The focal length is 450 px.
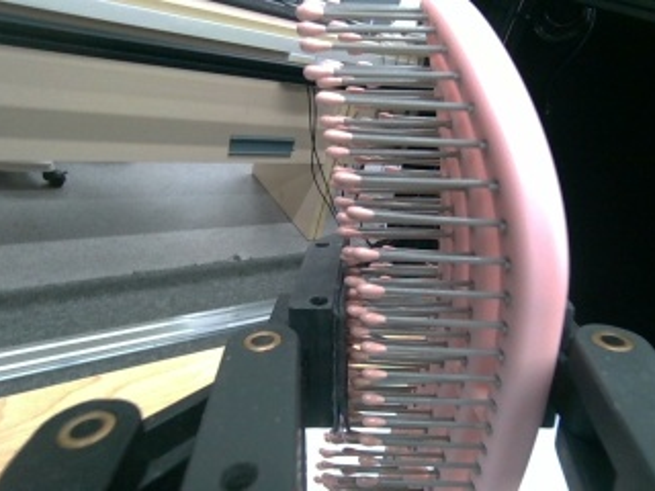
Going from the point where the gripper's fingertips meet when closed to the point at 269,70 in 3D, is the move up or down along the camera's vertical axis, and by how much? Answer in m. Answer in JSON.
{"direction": "up", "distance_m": 0.373}

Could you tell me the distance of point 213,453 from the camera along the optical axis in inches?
2.13

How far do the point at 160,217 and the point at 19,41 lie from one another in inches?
38.07

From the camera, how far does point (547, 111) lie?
123.2 cm

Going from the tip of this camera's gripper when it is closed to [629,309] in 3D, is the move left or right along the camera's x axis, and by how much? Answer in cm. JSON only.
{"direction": "right", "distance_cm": 75.9}

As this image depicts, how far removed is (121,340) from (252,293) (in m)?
0.403

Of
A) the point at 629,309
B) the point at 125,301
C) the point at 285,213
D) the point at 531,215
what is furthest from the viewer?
the point at 285,213

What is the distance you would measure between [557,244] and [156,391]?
348mm

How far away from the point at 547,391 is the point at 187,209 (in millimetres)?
1762

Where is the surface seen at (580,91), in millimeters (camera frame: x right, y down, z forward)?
(687, -421, 1148)

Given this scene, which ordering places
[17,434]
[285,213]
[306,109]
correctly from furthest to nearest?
[285,213] > [306,109] > [17,434]

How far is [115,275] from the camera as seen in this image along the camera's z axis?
1.362 meters

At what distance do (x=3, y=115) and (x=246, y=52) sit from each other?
57.9cm

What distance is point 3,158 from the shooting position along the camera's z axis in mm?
1127

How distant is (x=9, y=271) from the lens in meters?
1.277

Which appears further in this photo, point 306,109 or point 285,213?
point 285,213

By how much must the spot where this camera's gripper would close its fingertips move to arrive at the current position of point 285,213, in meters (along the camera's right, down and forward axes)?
(-0.190, -0.140, 1.769)

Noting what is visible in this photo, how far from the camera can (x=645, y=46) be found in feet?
3.207

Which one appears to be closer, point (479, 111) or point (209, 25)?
point (479, 111)

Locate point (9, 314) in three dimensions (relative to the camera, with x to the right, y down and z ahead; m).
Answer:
(-0.783, 0.170, 1.161)

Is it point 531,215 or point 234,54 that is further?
point 234,54

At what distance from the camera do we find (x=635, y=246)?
105.6 centimetres

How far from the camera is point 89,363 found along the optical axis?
1105mm

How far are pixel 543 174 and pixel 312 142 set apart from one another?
4.861ft

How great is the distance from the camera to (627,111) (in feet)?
3.427

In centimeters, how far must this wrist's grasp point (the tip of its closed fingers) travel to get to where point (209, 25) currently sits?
116.5

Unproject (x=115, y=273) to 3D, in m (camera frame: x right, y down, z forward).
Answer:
(-0.622, 0.082, 1.367)
